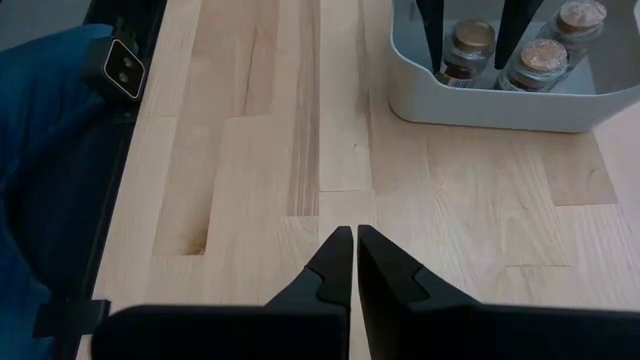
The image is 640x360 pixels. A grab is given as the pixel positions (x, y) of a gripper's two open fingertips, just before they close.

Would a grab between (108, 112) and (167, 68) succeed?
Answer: No

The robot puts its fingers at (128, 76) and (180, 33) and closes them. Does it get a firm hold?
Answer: No

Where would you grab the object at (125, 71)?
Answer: [[90, 93], [146, 50]]

